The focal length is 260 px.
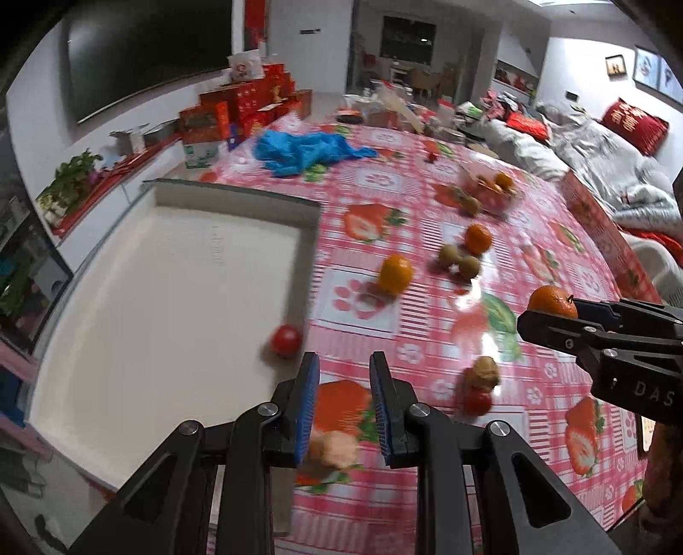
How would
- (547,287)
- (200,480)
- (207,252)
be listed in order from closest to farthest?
(200,480) < (547,287) < (207,252)

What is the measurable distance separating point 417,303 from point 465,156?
0.505 m

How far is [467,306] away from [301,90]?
3.141m

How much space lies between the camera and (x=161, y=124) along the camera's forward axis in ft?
4.206

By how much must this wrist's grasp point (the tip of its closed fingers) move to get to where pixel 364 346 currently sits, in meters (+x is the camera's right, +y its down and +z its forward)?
(0.016, 0.009, 0.078)

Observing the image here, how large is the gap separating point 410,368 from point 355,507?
0.377 feet

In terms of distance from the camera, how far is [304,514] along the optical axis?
123 mm

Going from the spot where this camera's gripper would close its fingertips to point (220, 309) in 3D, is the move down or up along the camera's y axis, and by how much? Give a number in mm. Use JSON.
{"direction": "up", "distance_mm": 20}

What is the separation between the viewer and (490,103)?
1.843 meters

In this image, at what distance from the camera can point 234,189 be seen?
25.4 cm

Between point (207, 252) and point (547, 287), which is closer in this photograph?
point (547, 287)

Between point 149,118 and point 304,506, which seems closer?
point 304,506

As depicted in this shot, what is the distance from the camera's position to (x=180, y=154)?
1.425 m

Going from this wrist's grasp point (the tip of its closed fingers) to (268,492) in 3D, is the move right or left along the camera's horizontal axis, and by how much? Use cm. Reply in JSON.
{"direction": "left", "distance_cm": 1.8}

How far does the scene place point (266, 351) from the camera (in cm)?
19.3

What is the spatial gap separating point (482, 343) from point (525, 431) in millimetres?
94

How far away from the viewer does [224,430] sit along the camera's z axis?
0.070 metres

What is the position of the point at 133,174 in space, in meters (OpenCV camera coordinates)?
(-1.238, -0.691, 1.060)

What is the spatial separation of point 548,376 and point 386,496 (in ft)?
0.624

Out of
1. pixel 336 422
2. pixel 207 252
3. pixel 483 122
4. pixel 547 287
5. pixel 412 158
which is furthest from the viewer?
pixel 483 122

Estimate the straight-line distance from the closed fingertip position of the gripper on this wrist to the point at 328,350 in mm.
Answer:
75

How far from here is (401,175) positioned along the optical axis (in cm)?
41.3

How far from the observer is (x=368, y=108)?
767 mm

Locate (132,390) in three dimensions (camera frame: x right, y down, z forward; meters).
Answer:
(-0.159, 0.074, 0.139)

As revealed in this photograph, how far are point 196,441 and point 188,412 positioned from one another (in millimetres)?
119

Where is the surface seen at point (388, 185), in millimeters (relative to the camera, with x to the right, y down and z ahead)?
(69, -167, 385)

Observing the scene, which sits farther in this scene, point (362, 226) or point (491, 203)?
point (491, 203)
